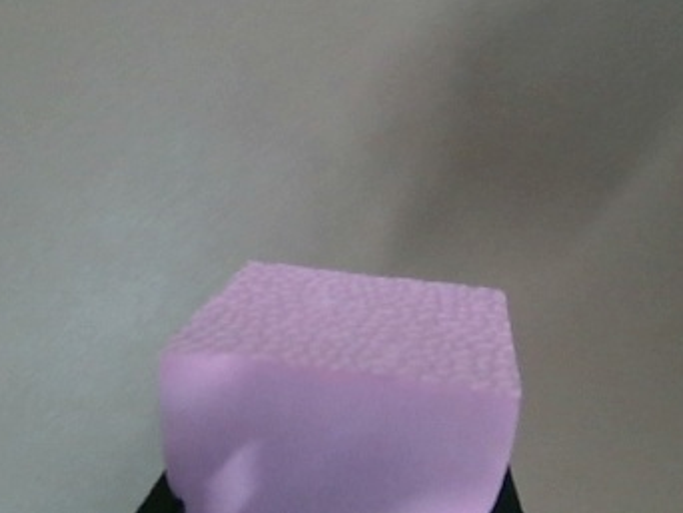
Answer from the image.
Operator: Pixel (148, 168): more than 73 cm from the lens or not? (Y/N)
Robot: N
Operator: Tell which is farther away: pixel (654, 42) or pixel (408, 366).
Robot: pixel (654, 42)
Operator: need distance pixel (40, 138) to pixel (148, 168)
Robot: 4.3 cm
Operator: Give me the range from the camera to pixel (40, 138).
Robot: 30.9 cm
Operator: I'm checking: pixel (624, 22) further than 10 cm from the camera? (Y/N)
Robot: Y
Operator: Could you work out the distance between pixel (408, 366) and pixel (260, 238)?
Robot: 19.6 cm
